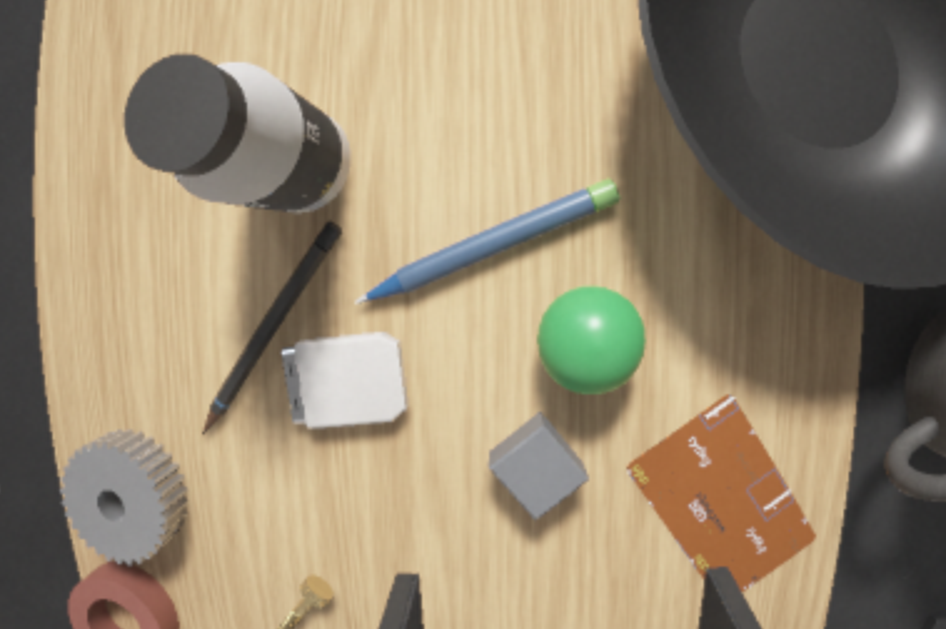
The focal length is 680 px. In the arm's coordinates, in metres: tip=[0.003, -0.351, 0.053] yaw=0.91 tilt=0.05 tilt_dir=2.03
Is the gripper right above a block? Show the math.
Block: pixel (537, 465)
Where the gripper would land: (539, 466)
Gap right in the image ≈ -0.001 m
Gap up in the image ≈ 0.000 m
Image right, in the arm's axes = (cos(yaw), sin(yaw)) = (cos(0.91), sin(0.91)) = (0.614, 0.790)
Image up, in the arm's axes = (-sin(yaw), cos(yaw)) = (-0.790, 0.614)
Move = gap right × image right + gap up × image up = -0.001 × (0.614, 0.790) + 0.000 × (-0.790, 0.614) = (-0.001, -0.001) m
Goal = tip + move = (0.003, -0.351) + (-0.001, -0.001) = (0.002, -0.352) m
Length of the move = √((-0.001)² + (-0.001)²) = 0.001 m
Lined up (within 0.02 m)? 0.001 < 0.02, so yes
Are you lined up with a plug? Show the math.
Plug: pixel (345, 380)
Where the gripper would land: (539, 466)
Gap right in the image ≈ -0.075 m
Gap up in the image ≈ 0.031 m
Image right, in the arm's axes = (cos(yaw), sin(yaw)) = (cos(0.91), sin(0.91)) = (0.614, 0.790)
Image up, in the arm's axes = (-sin(yaw), cos(yaw)) = (-0.790, 0.614)
Move = gap right × image right + gap up × image up = -0.075 × (0.614, 0.790) + 0.031 × (-0.790, 0.614) = (-0.071, -0.040) m
Goal = tip + move = (0.003, -0.351) + (-0.071, -0.040) = (-0.068, -0.391) m
Length of the move = √((-0.071)² + (-0.040)²) = 0.081 m
Lined up (within 0.02 m)? 0.081 ≥ 0.02, so no
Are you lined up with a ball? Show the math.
Ball: pixel (590, 340)
Where the gripper would land: (539, 466)
Gap right in the image ≈ 0.016 m
Gap up in the image ≈ 0.049 m
Image right, in the arm's axes = (cos(yaw), sin(yaw)) = (cos(0.91), sin(0.91)) = (0.614, 0.790)
Image up, in the arm's axes = (-sin(yaw), cos(yaw)) = (-0.790, 0.614)
Move = gap right × image right + gap up × image up = 0.016 × (0.614, 0.790) + 0.049 × (-0.790, 0.614) = (-0.029, 0.043) m
Goal = tip + move = (0.003, -0.351) + (-0.029, 0.043) = (-0.026, -0.308) m
Length of the move = √((-0.029)² + 0.043²) = 0.052 m
Lined up (within 0.02 m)? 0.052 ≥ 0.02, so no
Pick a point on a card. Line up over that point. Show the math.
Card: pixel (722, 495)
Where the gripper would land: (539, 466)
Gap right in the image ≈ 0.080 m
Gap up in the image ≈ -0.023 m
Image right, in the arm's axes = (cos(yaw), sin(yaw)) = (cos(0.91), sin(0.91)) = (0.614, 0.790)
Image up, in the arm's axes = (-sin(yaw), cos(yaw)) = (-0.790, 0.614)
Move = gap right × image right + gap up × image up = 0.080 × (0.614, 0.790) + (-0.023) × (-0.790, 0.614) = (0.067, 0.049) m
Goal = tip + move = (0.003, -0.351) + (0.067, 0.049) = (0.070, -0.302) m
Length of the move = √(0.067² + 0.049²) = 0.083 m
Lined up to begin with (within 0.02 m)? 0.083 ≥ 0.02, so no
